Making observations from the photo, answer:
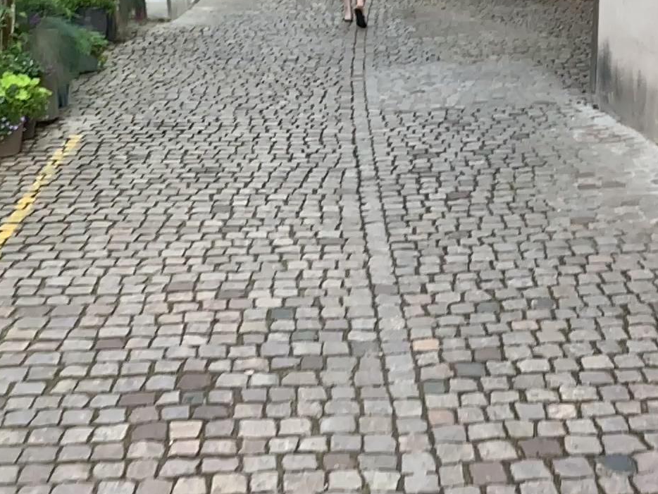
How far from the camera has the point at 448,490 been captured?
2775 mm

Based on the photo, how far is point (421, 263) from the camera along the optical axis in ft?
14.1

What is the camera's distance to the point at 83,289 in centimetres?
416

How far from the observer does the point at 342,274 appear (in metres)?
4.23

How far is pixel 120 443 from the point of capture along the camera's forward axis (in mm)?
3052

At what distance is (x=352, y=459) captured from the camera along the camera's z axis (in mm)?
2946

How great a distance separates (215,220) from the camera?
16.1 ft

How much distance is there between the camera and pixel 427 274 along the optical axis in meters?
4.19
